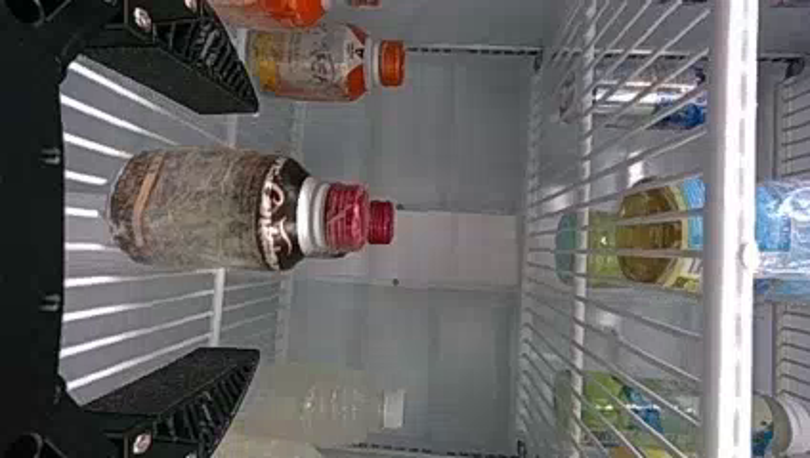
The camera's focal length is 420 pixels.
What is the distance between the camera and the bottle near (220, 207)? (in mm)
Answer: About 207 millimeters
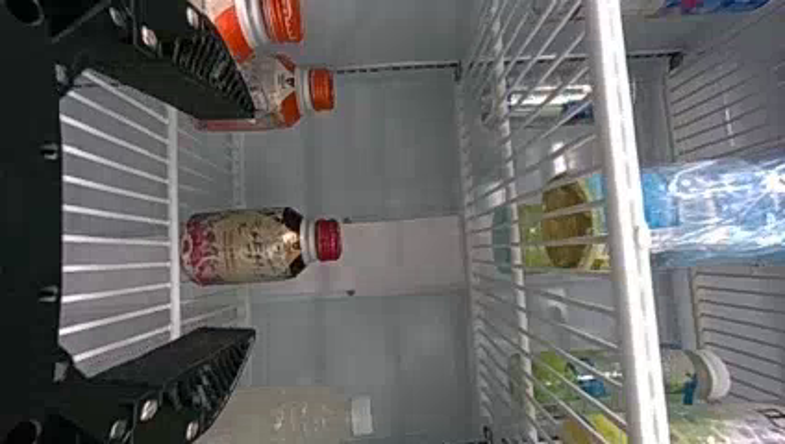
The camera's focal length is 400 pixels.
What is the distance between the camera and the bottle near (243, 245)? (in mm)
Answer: About 326 millimeters
